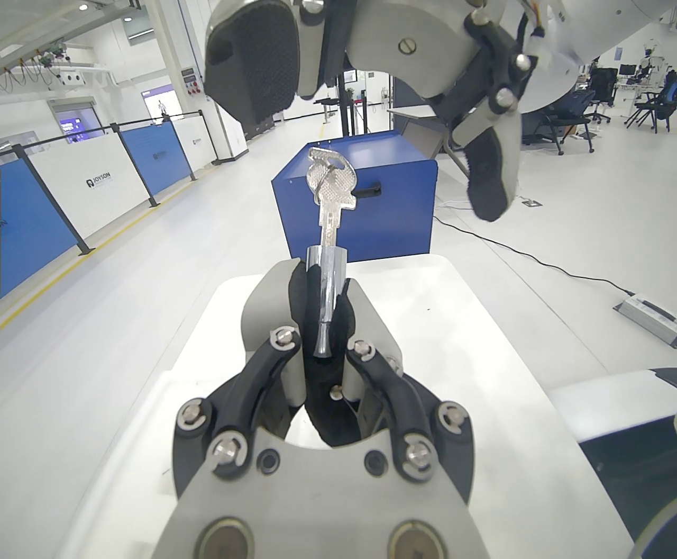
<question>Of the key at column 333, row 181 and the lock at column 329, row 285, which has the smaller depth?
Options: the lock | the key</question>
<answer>the lock</answer>
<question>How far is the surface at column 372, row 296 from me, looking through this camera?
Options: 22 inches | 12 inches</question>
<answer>22 inches</answer>
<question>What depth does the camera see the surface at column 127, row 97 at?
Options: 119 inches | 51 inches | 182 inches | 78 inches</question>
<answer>182 inches</answer>
